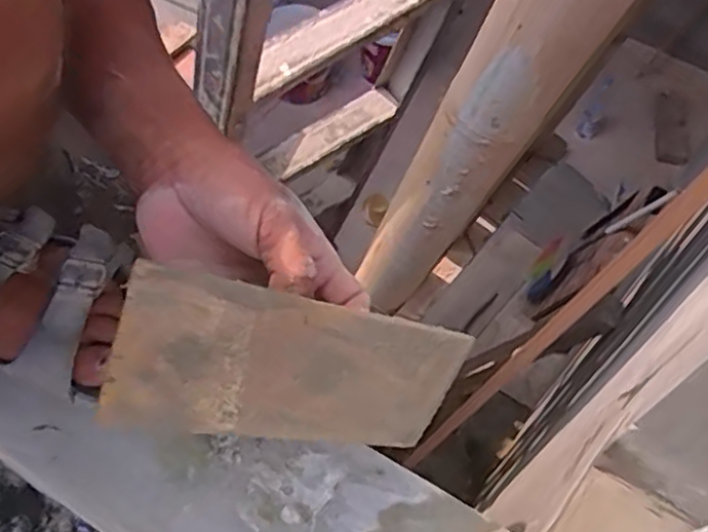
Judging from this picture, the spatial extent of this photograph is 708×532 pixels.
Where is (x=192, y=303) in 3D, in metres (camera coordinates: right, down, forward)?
(-0.068, 0.016, 0.277)

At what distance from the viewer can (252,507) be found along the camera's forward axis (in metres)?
0.429

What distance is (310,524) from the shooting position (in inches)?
16.68

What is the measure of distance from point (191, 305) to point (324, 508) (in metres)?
0.214

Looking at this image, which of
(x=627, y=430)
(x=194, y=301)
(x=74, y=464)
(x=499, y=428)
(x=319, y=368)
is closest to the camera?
(x=194, y=301)

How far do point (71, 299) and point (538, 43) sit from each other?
15.25 inches

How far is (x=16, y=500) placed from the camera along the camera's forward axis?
2398 mm

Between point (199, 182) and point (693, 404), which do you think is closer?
point (199, 182)

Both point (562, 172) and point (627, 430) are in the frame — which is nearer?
point (627, 430)

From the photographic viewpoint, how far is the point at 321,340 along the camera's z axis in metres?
0.301

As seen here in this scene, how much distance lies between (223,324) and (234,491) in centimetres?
19.4

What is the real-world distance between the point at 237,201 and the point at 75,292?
0.216 metres

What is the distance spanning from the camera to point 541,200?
8.063ft

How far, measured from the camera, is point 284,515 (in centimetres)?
42.7

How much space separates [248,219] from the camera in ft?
1.003

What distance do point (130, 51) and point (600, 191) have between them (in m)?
2.519

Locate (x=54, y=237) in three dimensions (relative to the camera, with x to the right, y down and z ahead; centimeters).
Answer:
(-22.4, -2.1, 49.6)

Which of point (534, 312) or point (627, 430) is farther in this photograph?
point (534, 312)

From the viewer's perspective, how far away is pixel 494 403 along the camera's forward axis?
2.140m

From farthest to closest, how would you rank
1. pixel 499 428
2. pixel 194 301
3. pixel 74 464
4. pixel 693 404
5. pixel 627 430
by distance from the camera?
pixel 499 428 > pixel 74 464 > pixel 627 430 > pixel 693 404 > pixel 194 301

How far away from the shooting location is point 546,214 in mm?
2438

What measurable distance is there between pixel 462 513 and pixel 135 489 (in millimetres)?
214

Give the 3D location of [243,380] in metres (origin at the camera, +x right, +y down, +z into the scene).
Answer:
(-0.051, 0.053, 0.304)
